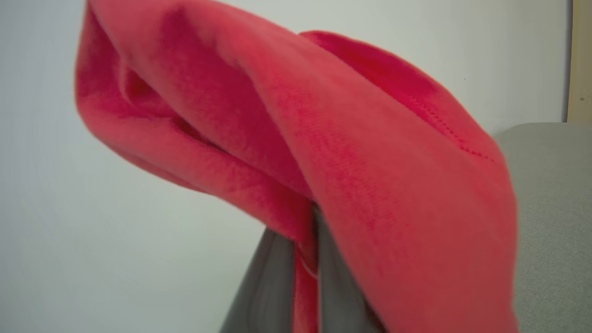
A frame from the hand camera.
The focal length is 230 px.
**Question:** The spot at pixel <169, 300> is further than the spot at pixel <135, 245> by how much?
**Answer:** It's 62 mm farther away.

**Question:** Pick the farther one: the spot at pixel <406, 34> or the spot at pixel <40, 203>.
**Answer:** My answer is the spot at pixel <406, 34>.

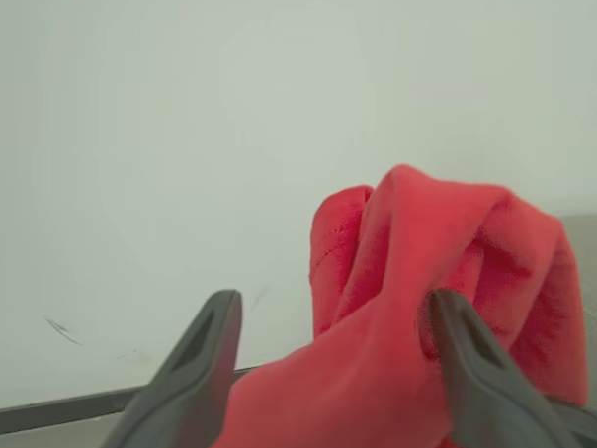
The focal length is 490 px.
**Question:** The spot at pixel <247, 235> is further than the spot at pixel <23, 129> by how much?
**Answer:** It's 152 mm farther away.

**Question:** Pick the farther one: the spot at pixel <393, 30> or the spot at pixel <528, 102>.
**Answer:** My answer is the spot at pixel <528, 102>.

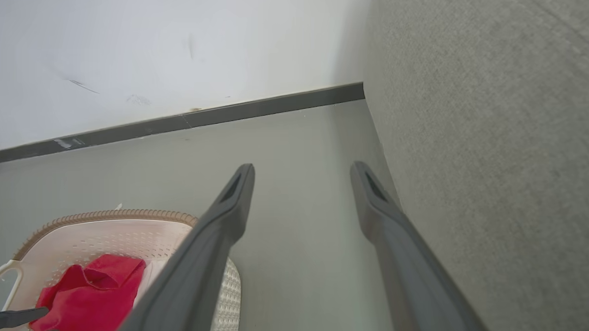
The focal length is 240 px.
**Question:** The spot at pixel <36, 41> is further than the spot at pixel <487, 183> by how much?
**Answer:** It's 238 mm farther away.

**Question:** Pick the farther one: the dark grey skirting board near <269, 106> or the white wall near <171, 35>.
**Answer:** My answer is the dark grey skirting board.

